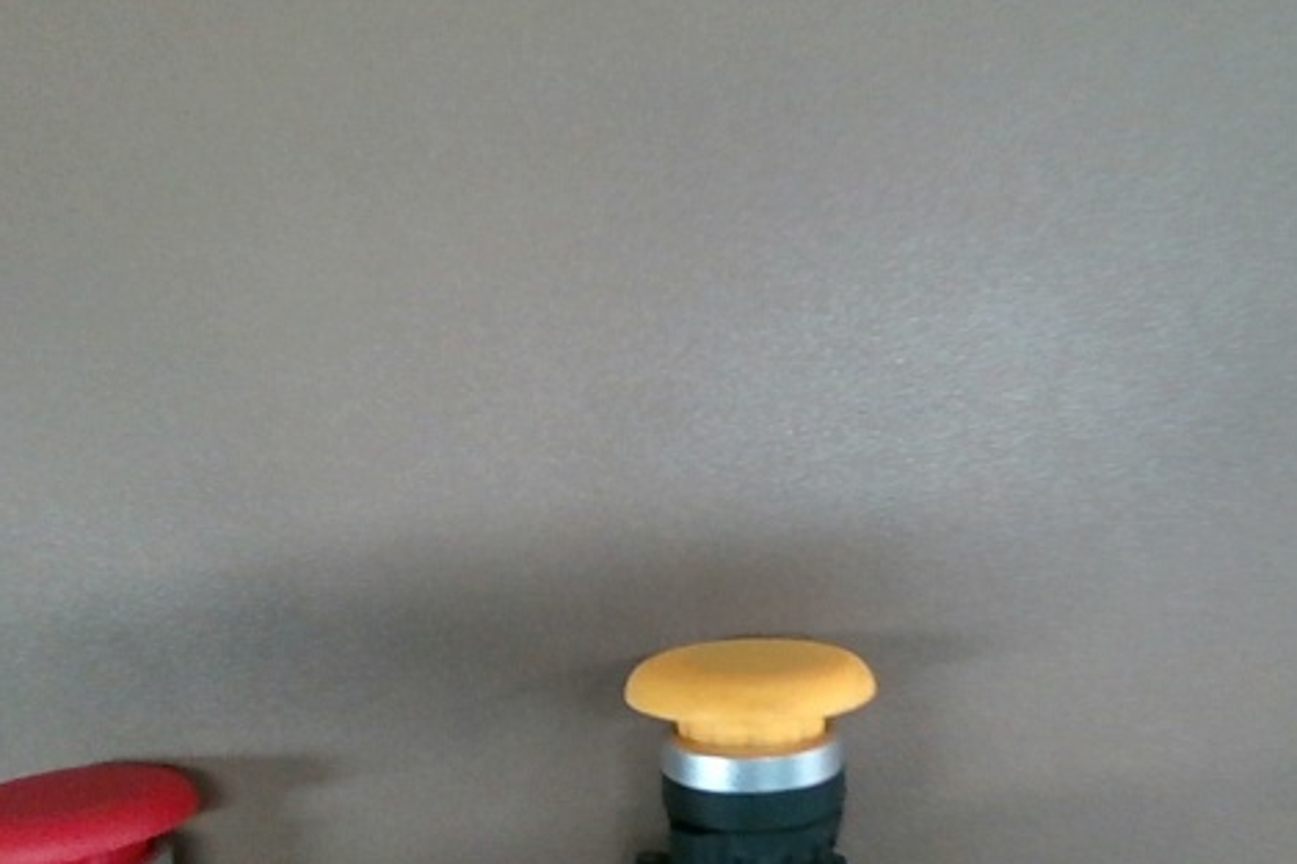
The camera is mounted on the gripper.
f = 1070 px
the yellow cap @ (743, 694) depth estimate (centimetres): 16
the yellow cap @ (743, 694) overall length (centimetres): 4
